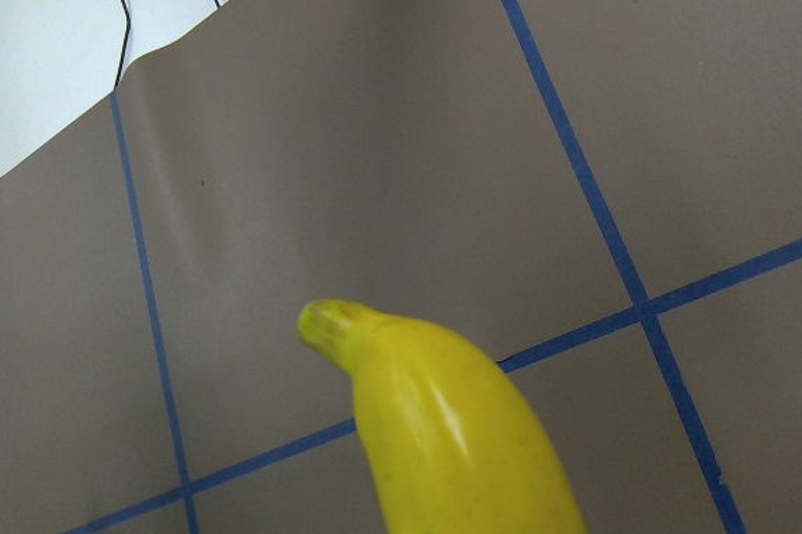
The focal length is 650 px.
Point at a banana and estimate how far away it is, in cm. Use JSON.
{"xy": [479, 506], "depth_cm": 12.3}
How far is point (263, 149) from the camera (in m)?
0.55
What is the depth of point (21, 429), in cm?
65.1
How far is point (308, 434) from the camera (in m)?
0.49
